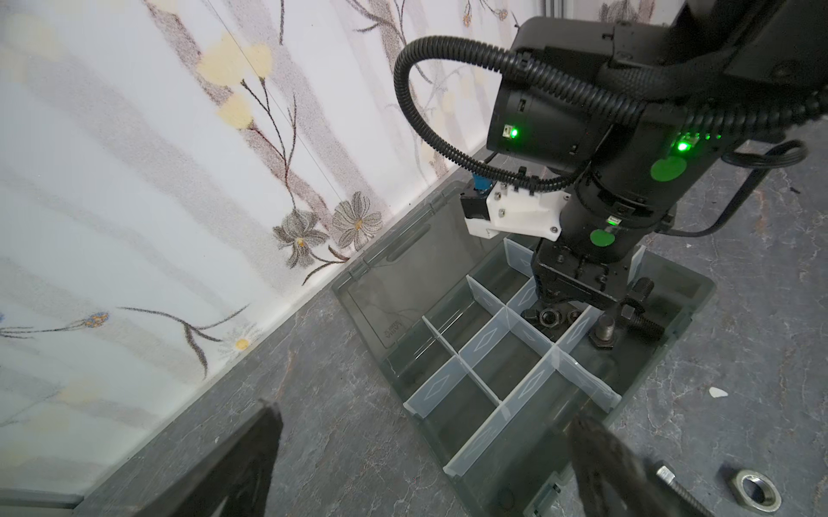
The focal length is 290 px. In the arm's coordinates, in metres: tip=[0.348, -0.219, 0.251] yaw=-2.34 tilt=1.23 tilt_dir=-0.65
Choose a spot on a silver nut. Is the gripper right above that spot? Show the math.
Silver nut: at (754, 490)
Going straight down, the gripper lands at: (508, 497)
Offset right in the picture ≈ 0.185 m
Offset up in the picture ≈ -0.003 m
Picture right, in the arm's axes = (cos(yaw), sin(yaw)) = (cos(-2.34), sin(-2.34)) = (-0.696, -0.718)
Picture up, in the arm's axes = (-sin(yaw), cos(yaw)) = (0.718, -0.696)
Move = offset right × picture right + offset up × picture up = 0.185 × (-0.696, -0.718) + (-0.003) × (0.718, -0.696) = (-0.131, -0.131) m
Goal = tip + move = (0.348, -0.219) + (-0.131, -0.131) = (0.217, -0.350) m
Length of the move = √((-0.131)² + (-0.131)²) = 0.185 m
Lined up (within 0.02 m)? 0.185 ≥ 0.02, so no
